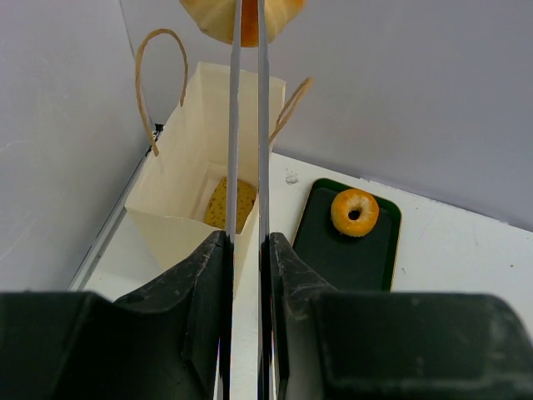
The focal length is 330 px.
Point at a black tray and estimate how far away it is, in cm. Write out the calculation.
Position in the image: (352, 262)
Edge pixels: (300, 223), (396, 254)
Apparent size = sqrt((396 - 300)^2 + (254 - 223)^2) = 101 px
Physical size ≈ 18.1 cm
Depth = focal length * physical size / apparent size = 330 * 18.1 / 101 = 59.1 cm
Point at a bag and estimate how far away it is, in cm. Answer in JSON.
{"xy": [181, 171], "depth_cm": 44.4}
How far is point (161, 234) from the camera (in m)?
0.34
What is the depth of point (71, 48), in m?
0.41
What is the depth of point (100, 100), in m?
0.50
